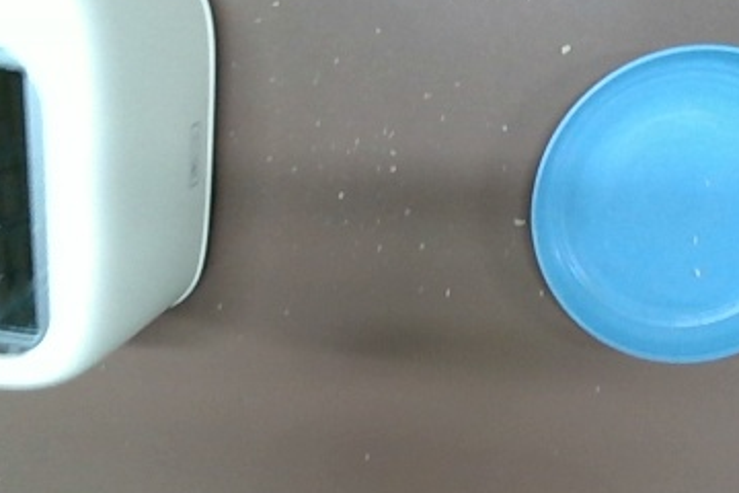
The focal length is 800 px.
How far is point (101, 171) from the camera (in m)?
0.366
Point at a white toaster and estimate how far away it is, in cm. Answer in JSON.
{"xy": [13, 66], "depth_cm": 34.6}
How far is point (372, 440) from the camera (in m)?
0.580
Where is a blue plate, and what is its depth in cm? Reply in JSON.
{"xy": [692, 204], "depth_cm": 50.6}
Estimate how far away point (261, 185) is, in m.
0.520
